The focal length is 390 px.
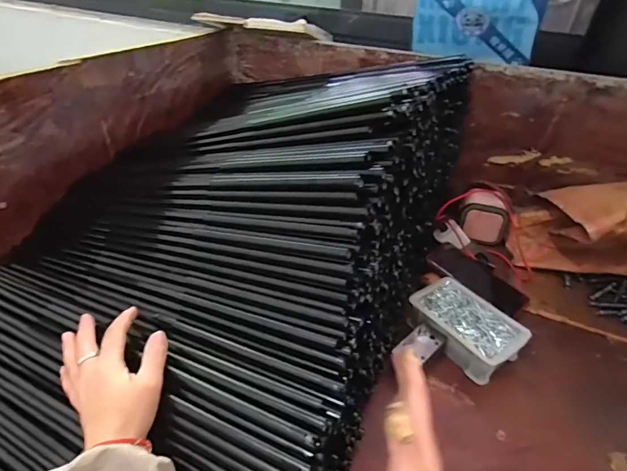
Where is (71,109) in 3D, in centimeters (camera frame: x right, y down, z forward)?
(-38.0, -19.7, 61.7)

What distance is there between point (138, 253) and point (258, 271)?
7.16 inches

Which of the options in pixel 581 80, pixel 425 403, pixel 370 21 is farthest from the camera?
pixel 370 21

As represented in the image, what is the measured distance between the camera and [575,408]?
0.51 m

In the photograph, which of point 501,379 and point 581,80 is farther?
point 581,80

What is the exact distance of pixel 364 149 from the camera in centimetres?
42.4

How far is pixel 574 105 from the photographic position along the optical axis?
0.67 metres

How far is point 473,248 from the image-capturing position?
73.4 cm

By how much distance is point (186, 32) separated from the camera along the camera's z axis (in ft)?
3.45

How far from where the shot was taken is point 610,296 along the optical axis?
0.65m

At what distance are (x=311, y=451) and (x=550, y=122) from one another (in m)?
0.68

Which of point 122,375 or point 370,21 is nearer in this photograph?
point 122,375

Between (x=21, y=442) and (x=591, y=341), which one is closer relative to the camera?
(x=21, y=442)

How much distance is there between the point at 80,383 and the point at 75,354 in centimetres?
3.5

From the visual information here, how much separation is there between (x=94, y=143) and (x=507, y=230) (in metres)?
0.77

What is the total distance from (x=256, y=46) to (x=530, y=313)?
0.76 metres

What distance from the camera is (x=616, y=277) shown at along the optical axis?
0.68 meters

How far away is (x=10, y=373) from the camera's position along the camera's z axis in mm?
456

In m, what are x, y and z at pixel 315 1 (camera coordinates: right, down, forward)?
(0.005, -0.545, 0.917)

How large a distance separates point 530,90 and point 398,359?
1.891 feet

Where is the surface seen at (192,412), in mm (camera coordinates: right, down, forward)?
(-111, 164, 364)

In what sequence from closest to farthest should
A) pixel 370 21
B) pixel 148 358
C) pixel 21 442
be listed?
pixel 148 358 → pixel 21 442 → pixel 370 21

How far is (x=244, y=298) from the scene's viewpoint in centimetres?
44.6
